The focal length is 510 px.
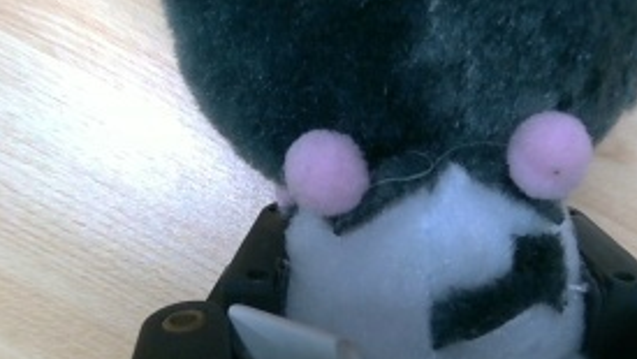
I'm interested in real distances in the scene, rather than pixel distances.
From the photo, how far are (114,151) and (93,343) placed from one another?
0.055 metres

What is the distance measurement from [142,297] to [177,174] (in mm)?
36

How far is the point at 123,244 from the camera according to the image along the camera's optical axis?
0.453 feet

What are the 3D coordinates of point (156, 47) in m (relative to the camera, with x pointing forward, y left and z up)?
(0.129, 0.039, 0.032)

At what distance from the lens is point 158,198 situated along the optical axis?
13.4 centimetres

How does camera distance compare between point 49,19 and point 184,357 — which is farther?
point 49,19

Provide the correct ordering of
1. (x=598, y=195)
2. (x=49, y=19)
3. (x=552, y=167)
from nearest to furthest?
(x=552, y=167)
(x=598, y=195)
(x=49, y=19)

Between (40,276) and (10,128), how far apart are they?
0.131 feet

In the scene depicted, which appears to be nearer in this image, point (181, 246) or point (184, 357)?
point (184, 357)

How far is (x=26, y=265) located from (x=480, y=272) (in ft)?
0.424

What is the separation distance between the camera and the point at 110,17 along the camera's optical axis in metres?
0.130

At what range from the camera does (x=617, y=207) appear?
0.112 m

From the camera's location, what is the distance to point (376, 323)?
0.214 ft

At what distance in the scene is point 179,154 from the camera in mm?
132

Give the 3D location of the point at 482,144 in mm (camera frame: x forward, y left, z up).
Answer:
(63, -21, 4)

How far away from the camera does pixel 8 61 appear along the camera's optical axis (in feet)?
0.450

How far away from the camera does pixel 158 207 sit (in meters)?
0.135

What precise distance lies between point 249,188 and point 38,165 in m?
0.057

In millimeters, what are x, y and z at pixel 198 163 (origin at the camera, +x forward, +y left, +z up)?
(131, 30, 4)

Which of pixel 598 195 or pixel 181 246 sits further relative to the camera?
pixel 181 246

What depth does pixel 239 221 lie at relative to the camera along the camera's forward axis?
0.131 m

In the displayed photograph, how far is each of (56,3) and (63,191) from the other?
1.82 inches

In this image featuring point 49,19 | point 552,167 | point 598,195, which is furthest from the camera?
point 49,19
